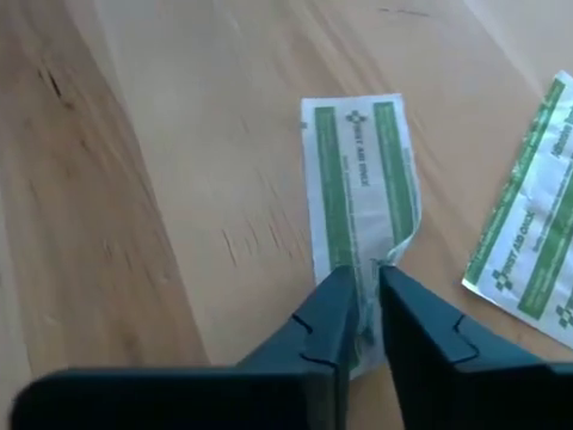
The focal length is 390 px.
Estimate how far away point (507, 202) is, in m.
0.10
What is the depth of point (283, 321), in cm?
8.7
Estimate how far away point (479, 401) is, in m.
0.05
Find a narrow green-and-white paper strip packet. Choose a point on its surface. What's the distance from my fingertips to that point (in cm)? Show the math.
Where the fingertips would meet: pixel (371, 281), depth ≈ 10.9 cm
Narrow green-and-white paper strip packet: pixel (358, 179), depth ≈ 9.7 cm
Ahead = object depth − fingertip depth = 9.7 − 10.9 = -1.2 cm
Right of the fingertips ≈ -0.4 cm
Down from the fingertips ≈ -2.8 cm
Total distance = √(ahead² + right² + down²) = √((-1.2)² + (-0.4)² + (-2.8)²) = 3.1 cm
